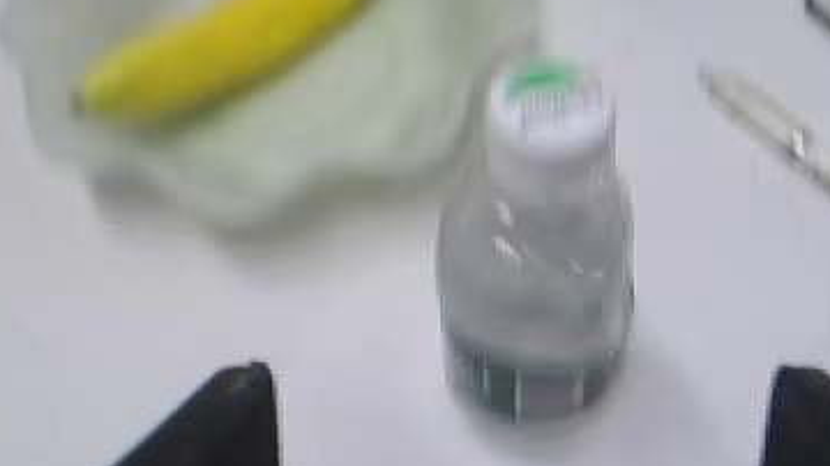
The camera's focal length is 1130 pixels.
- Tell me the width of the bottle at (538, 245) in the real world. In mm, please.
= 54
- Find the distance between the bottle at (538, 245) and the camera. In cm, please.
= 29.4
